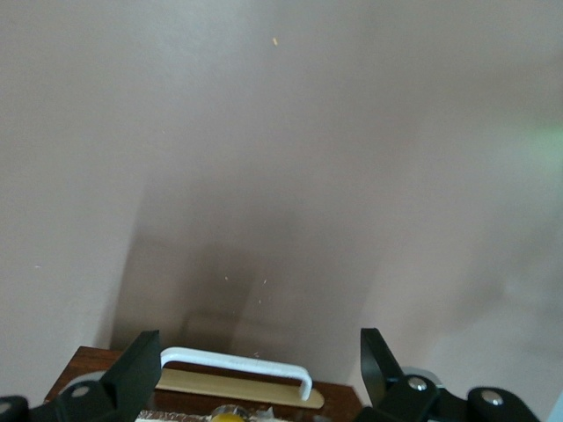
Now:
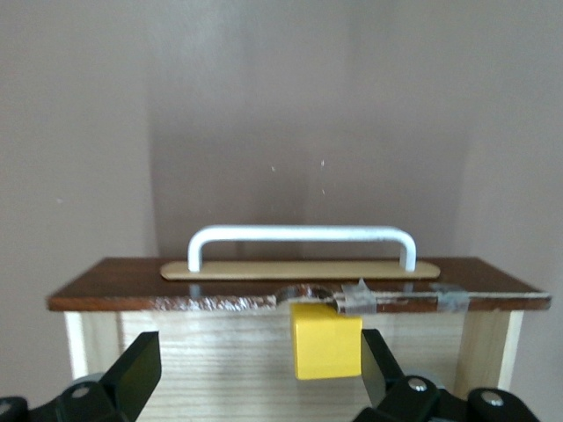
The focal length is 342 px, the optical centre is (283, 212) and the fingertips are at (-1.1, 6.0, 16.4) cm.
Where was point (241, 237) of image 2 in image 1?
[196, 361]
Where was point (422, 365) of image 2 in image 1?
out of view
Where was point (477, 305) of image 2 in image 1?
out of view
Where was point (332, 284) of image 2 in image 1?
[251, 407]
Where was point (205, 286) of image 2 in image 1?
[163, 396]
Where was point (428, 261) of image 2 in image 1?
[319, 389]
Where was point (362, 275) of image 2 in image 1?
[272, 401]
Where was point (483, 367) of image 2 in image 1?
out of view
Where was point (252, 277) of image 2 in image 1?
[197, 391]
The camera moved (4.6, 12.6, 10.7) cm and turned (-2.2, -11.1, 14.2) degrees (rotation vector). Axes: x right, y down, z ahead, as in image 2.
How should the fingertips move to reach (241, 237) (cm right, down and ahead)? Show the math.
Match in image 1: (196, 361)
Lens distortion: small
Corrected for the turn = (196, 361) rotated by (2.2, 11.1, -14.2) degrees = (300, 351)
Disparity in y = 351 - 237 = 114 px
Pixels from centre = 351 - 212 = 139 px
Depth = (focal length * move down - pixels from centre * move ahead) / disparity = (342 * 12.6 - 139 * 10.7) / 114 = (4309.2 - 1487.3) / 114 = 2821.9 / 114 = 24.8 cm
Right of the camera = (x - centre x) * depth / focal length = (241 - 283) * 24.8 / 342 = -3.0 cm
Down from the camera = (y - centre y) * depth / focal length = (237 - 212) * 24.8 / 342 = 1.8 cm
From the fingertips = (right, down, depth) - fingertips = (-3.0, 1.8, 24.8) - (-1.1, 6.0, 16.4) = (-1.9, -4.2, 8.4) cm
Would closing now pinch that exact spot? no
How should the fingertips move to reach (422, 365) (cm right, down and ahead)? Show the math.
Match in image 1: out of view, so can't triangulate
Estimated depth: about 30.6 cm
Right of the camera: about 12.6 cm
Down from the camera: about 13.9 cm
From the fingertips = (right, down, depth) - fingertips = (12.6, 13.9, 30.6) - (-1.1, 6.0, 16.4) = (13.7, 7.9, 14.2) cm
Would closing now pinch that exact spot? no
